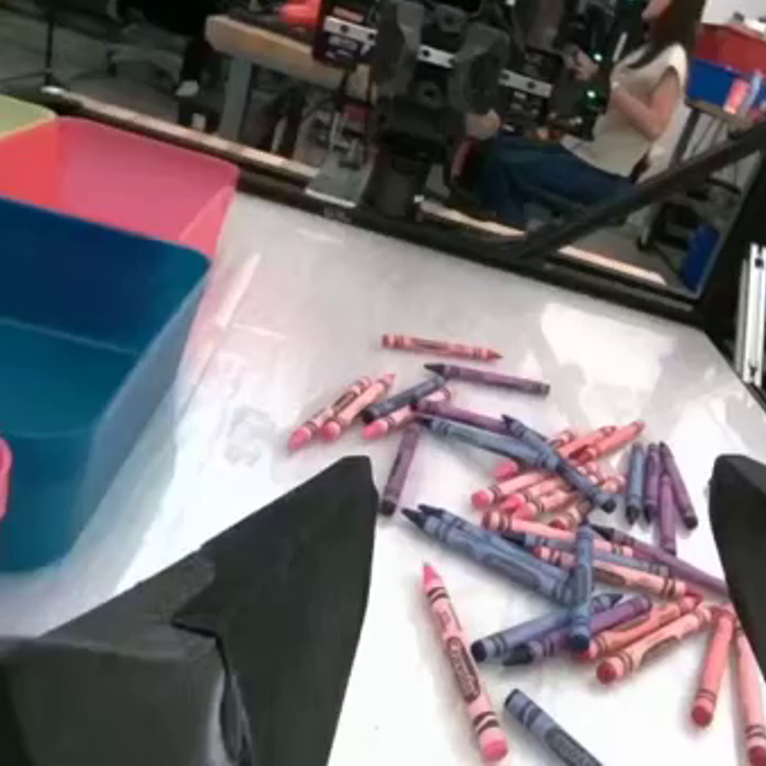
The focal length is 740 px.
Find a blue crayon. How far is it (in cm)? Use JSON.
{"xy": [542, 576], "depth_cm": 35.2}
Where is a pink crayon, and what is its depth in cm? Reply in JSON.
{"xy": [304, 433], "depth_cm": 39.8}
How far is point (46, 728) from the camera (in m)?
0.039
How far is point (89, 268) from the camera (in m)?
0.400
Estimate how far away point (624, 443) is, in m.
0.517
